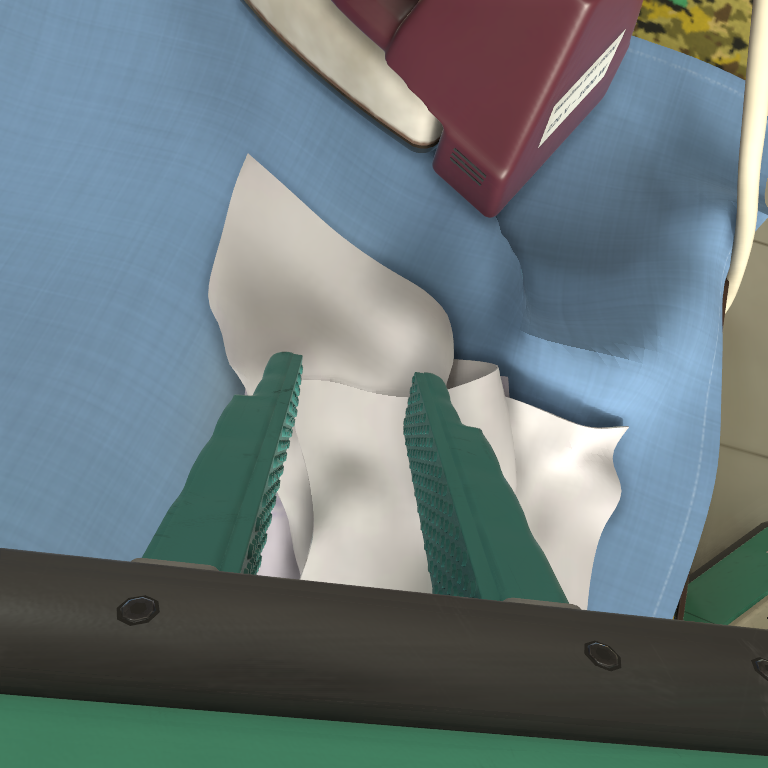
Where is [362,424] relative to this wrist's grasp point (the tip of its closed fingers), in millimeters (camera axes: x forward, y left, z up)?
(46, -1, -15)

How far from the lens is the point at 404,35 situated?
0.751ft

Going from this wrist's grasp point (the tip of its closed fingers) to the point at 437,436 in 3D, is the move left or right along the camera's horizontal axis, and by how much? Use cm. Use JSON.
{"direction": "right", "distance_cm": 2.6}

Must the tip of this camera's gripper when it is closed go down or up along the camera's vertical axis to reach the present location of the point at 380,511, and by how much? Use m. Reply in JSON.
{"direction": "down", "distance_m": 0.054}

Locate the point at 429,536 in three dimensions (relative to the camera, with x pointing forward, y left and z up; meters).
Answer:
(0.141, -0.011, -0.038)

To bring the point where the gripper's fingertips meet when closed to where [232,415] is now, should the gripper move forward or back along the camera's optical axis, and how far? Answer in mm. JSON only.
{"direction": "back", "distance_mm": 64}

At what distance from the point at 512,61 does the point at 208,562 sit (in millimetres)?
207

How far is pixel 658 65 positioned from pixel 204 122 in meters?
0.245

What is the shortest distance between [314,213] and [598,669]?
0.242m

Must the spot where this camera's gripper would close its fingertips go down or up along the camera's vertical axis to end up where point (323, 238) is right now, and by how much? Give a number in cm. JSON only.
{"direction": "up", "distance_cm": 7.4}

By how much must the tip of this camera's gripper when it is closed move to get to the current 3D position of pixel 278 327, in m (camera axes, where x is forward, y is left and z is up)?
(0.045, 0.037, 0.029)

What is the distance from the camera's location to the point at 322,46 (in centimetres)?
26.2

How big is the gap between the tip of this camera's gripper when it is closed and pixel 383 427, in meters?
0.051

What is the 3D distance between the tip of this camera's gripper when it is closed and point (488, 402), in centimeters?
6.3

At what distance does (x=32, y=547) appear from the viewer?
24.0 cm

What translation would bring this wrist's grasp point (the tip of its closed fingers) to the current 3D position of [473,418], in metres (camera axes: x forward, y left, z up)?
(0.028, -0.049, -0.011)

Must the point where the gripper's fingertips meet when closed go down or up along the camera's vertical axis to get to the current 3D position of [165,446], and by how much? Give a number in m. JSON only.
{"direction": "down", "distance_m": 0.025}

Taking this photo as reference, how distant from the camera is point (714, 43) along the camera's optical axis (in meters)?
0.315

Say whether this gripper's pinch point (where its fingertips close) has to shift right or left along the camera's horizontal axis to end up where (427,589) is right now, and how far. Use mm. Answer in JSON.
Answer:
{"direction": "right", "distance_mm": 30}

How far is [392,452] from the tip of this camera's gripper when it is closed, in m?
0.057
